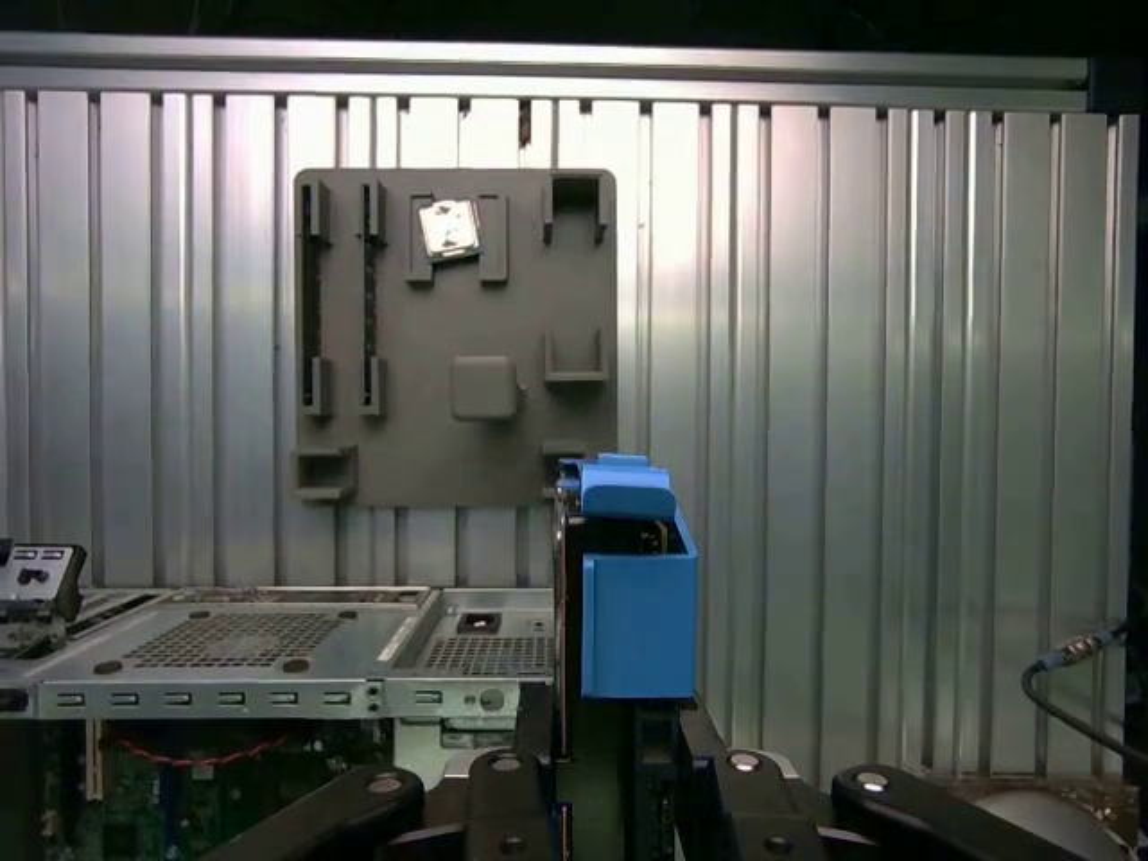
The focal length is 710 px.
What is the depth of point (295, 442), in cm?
46.6
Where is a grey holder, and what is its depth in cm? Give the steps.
Location: (456, 341)
Opposite edges: (455, 505), (457, 171)
Apparent size = √((457 - 455)² + (505 - 171)²) = 334 px
Real size ≈ 21.6 cm
Depth = focal length · real size / apparent size = 710 · 21.6 / 334 = 45.9 cm
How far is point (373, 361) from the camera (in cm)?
43.6
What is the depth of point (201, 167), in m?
0.460
